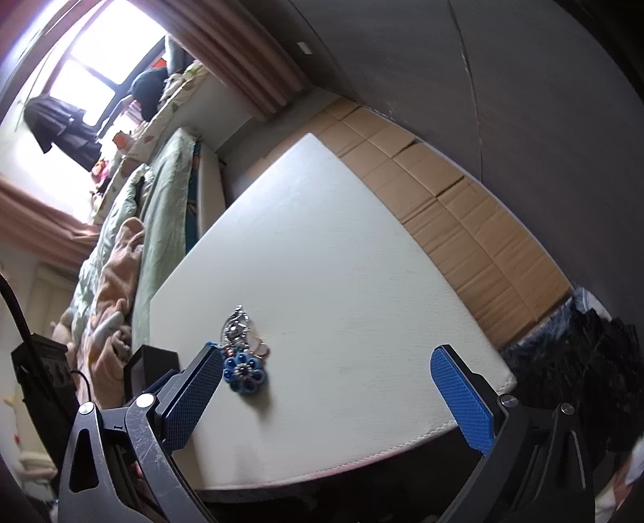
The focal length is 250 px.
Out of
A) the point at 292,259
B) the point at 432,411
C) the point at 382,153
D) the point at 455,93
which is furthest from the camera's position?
the point at 382,153

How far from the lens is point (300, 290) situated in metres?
0.223

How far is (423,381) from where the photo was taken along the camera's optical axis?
14.1cm

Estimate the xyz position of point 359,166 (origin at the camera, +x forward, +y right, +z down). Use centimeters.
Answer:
(86.3, 12.7, -41.5)

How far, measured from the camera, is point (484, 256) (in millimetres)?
534

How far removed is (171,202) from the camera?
0.702m

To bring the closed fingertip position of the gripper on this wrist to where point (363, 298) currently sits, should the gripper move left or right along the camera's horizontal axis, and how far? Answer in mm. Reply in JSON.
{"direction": "right", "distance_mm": 28}

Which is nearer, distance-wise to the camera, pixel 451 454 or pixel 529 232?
pixel 451 454

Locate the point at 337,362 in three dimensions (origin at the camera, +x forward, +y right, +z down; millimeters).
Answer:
(180, 9, 65)

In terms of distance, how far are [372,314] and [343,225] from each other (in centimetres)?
8.8

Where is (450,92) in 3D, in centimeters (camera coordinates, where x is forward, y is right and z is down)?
(40.7, 29.3, -43.4)

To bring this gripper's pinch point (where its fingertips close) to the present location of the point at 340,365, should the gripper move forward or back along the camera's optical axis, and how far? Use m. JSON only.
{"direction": "forward", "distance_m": 0.048}

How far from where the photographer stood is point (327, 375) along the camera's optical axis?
181 mm

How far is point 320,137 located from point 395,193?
579 mm

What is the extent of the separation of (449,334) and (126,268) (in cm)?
71.4

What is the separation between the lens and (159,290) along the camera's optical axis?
40.5 cm

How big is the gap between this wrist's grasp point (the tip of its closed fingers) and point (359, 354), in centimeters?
5.3

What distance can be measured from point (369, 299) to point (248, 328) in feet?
0.430

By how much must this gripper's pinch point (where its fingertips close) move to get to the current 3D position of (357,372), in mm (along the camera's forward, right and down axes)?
(39, 22, 32)

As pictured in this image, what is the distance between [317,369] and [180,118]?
180.9cm

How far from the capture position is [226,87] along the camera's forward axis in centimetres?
118.3

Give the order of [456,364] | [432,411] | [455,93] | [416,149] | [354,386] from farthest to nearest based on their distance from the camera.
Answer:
1. [416,149]
2. [455,93]
3. [354,386]
4. [432,411]
5. [456,364]

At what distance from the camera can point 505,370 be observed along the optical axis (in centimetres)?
11.3

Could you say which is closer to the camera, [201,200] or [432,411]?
[432,411]

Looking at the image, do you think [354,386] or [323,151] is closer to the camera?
[354,386]

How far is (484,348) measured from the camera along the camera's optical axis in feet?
0.412

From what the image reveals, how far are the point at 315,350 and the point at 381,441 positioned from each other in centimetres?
9.0
